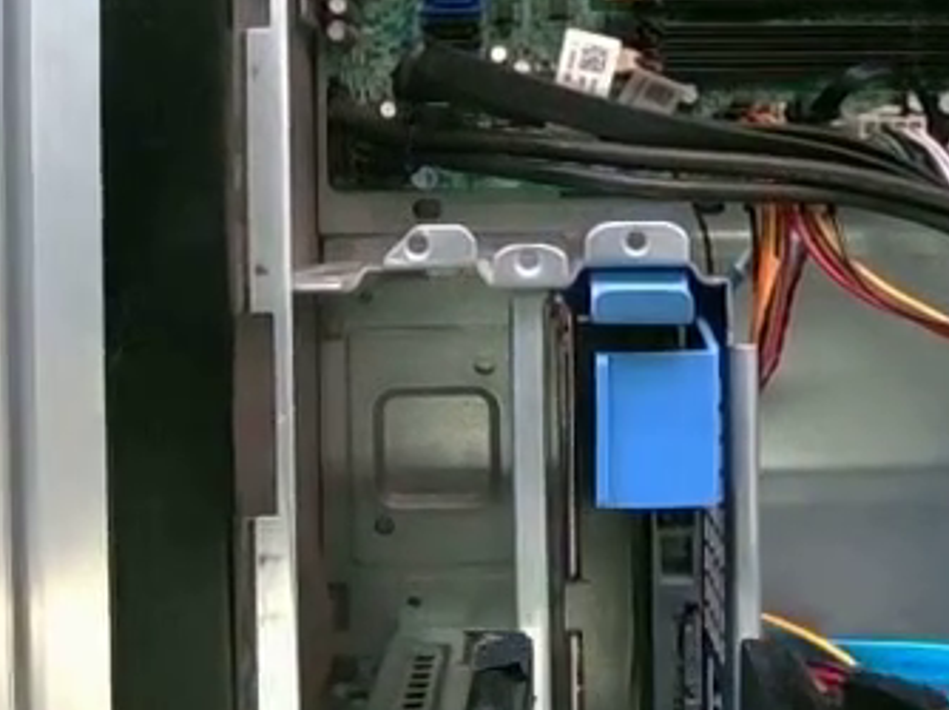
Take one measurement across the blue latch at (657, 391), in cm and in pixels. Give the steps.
True span ≈ 4.0 cm
Endpoints: (652, 269), (663, 508)
Apparent span = √((663 - 652)² + (508 - 269)²) = 239 px
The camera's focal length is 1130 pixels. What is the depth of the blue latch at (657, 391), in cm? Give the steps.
Distance from the camera = focal length · true span / apparent span = 1130 · 4.0 / 239 = 18.9 cm
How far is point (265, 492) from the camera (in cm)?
17.5
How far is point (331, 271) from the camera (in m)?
0.190
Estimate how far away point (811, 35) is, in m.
0.322
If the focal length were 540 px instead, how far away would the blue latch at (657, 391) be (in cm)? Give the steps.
Distance from the camera = focal length · true span / apparent span = 540 · 4.0 / 239 = 9.0 cm
